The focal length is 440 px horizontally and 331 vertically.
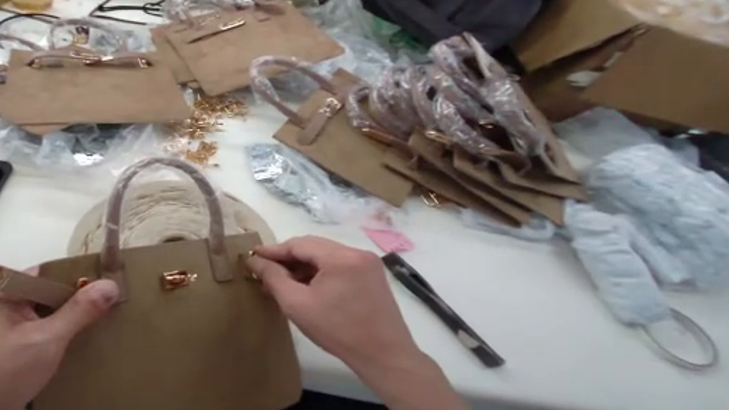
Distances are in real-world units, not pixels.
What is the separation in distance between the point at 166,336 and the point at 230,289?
0.259 ft

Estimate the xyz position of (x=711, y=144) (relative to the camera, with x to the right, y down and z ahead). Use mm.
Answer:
(600, -169, 1071)

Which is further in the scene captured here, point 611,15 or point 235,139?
point 611,15

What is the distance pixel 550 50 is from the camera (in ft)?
2.754

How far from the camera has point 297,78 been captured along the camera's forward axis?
68.0cm

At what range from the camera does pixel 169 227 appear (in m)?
0.436

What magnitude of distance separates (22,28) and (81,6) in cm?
14.2

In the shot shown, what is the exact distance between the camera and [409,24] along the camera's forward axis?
0.738 m

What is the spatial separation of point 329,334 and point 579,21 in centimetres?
79.5

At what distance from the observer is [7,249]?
359mm

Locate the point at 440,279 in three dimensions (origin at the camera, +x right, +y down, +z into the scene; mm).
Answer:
(75, 108, 602)

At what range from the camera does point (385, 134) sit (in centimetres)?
64.2

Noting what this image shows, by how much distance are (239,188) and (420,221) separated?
0.796 feet

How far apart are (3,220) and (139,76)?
30.2 centimetres

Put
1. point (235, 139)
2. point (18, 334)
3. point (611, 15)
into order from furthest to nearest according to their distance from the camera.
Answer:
1. point (611, 15)
2. point (235, 139)
3. point (18, 334)

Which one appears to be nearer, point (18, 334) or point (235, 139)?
point (18, 334)

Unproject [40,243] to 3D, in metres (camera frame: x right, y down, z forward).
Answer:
(-0.303, 0.059, 0.371)

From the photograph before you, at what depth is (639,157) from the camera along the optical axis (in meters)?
0.827

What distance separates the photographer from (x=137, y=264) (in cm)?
33.7

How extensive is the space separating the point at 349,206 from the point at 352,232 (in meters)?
0.043

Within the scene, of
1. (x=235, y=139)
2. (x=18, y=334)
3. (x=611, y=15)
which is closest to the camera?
(x=18, y=334)

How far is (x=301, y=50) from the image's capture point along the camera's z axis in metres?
0.644
